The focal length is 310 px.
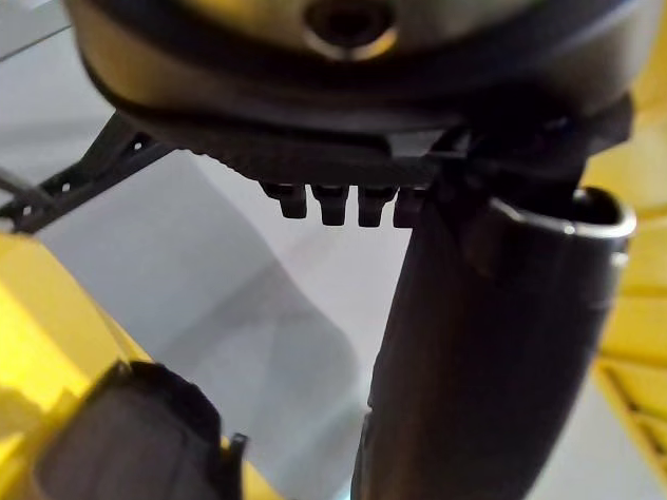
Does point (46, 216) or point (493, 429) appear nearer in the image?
point (493, 429)

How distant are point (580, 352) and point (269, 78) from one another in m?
0.056

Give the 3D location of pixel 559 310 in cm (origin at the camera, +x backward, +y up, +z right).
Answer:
(-3.8, -0.8, 2.8)

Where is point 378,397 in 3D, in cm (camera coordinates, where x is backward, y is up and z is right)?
(-6.2, -3.0, 0.9)

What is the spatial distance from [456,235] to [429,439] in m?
0.037

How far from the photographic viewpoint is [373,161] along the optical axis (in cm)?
5.3

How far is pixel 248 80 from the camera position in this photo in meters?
0.046

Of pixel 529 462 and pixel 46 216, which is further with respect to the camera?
pixel 46 216

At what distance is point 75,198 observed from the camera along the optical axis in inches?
22.27

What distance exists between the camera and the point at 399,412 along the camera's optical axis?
0.057 meters

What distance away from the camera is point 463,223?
0.043 m

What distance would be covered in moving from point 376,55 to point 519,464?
68mm

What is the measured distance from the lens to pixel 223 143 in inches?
2.55

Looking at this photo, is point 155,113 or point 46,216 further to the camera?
point 46,216

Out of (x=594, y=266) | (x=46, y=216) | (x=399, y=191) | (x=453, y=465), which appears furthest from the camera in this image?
(x=46, y=216)

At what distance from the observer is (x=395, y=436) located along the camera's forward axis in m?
0.059

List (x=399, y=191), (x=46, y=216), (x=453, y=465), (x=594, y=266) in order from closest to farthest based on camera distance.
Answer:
(x=594, y=266) < (x=453, y=465) < (x=399, y=191) < (x=46, y=216)

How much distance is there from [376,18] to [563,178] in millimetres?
32

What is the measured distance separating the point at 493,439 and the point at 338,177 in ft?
0.178

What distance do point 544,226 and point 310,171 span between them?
0.134ft

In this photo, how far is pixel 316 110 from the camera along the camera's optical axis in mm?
46

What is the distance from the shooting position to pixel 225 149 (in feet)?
0.214

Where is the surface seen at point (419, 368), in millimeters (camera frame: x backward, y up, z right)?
(-52, -20, 15)
